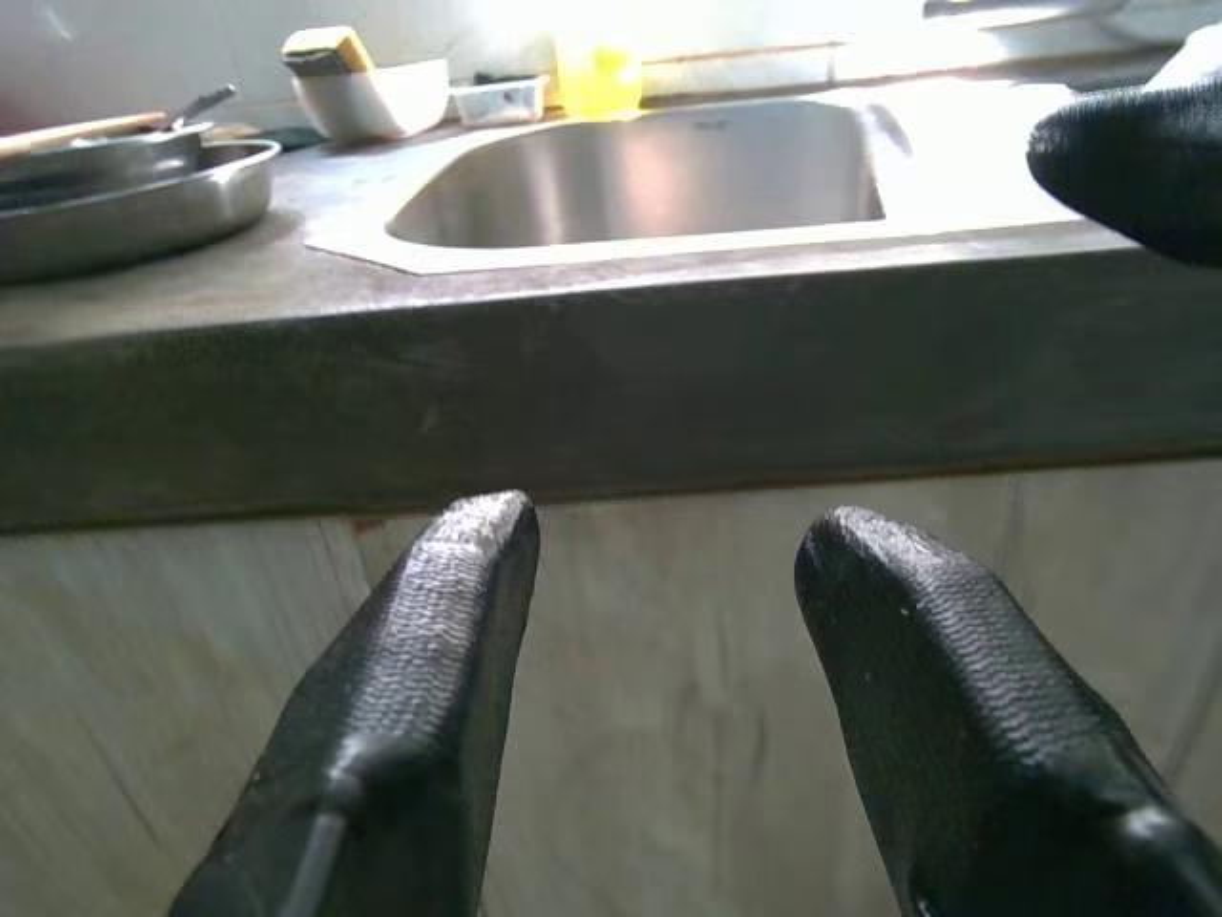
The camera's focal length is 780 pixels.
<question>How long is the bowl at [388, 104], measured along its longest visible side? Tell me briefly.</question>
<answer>I'd guess 11.8 cm.</answer>
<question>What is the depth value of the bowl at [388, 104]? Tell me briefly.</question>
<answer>I'd say 62.9 cm.</answer>
